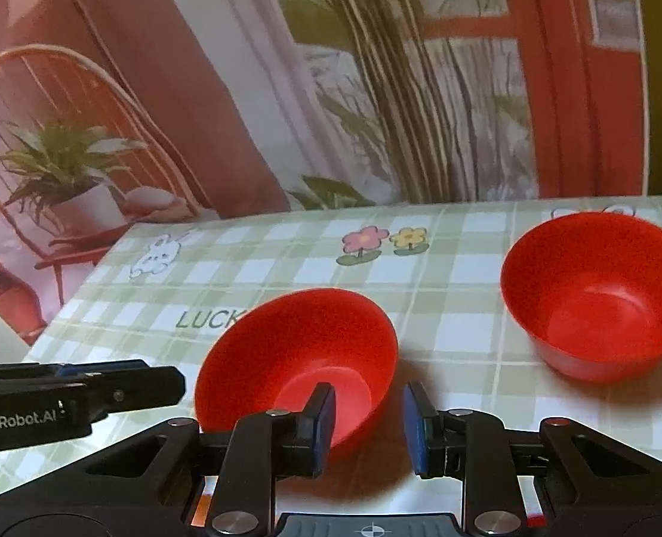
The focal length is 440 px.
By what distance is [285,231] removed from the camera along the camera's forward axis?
0.459m

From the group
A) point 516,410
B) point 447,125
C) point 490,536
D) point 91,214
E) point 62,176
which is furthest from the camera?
point 91,214

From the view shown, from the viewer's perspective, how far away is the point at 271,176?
51.7cm

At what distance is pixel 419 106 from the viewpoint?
39.8 cm

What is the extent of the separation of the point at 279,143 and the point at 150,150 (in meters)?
0.180

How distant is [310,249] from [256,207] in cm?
17.4

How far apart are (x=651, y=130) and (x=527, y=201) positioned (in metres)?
0.139

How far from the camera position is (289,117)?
1.466 ft

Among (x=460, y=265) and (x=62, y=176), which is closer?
(x=460, y=265)

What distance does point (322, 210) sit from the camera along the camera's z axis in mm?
481

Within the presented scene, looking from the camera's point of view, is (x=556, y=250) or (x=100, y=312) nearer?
(x=556, y=250)

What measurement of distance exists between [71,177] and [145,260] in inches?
8.53

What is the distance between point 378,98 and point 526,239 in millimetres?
218

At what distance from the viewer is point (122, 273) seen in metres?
0.519

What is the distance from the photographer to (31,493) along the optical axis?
0.054m

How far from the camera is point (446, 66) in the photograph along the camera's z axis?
1.162 feet

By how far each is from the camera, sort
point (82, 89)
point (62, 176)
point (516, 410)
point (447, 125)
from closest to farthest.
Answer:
point (516, 410), point (447, 125), point (82, 89), point (62, 176)

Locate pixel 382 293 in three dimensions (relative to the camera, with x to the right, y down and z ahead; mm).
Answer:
(39, 19, 337)

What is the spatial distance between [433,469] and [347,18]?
1.212 feet

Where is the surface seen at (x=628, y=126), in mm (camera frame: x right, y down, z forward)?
(258, -129, 317)

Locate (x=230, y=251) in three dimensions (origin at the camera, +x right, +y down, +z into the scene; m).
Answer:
(-0.106, -0.018, 0.465)

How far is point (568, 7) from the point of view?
0.275 metres

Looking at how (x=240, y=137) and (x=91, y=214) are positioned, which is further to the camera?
(x=91, y=214)
